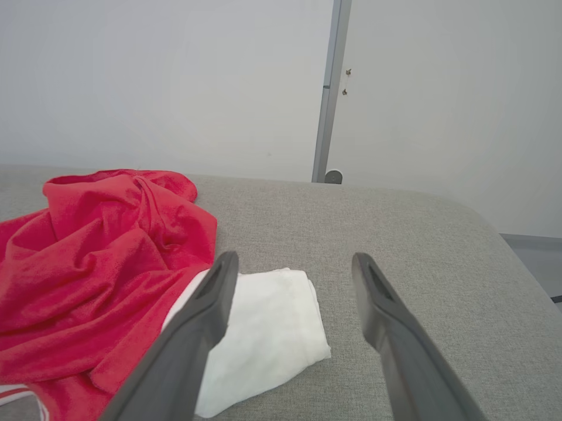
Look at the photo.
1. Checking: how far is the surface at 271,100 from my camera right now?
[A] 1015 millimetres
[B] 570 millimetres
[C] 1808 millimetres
[B] 570 millimetres
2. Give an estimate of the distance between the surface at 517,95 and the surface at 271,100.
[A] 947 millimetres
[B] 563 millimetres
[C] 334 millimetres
[B] 563 millimetres
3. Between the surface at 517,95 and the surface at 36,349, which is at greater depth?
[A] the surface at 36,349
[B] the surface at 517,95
[B] the surface at 517,95
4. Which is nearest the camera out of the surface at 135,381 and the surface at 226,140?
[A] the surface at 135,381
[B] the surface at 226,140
[A] the surface at 135,381
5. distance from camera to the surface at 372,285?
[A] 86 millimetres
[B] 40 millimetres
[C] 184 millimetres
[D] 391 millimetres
[A] 86 millimetres
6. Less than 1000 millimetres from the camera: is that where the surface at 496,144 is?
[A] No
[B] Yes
[B] Yes
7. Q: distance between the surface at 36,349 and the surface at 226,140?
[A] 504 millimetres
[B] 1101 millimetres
[A] 504 millimetres
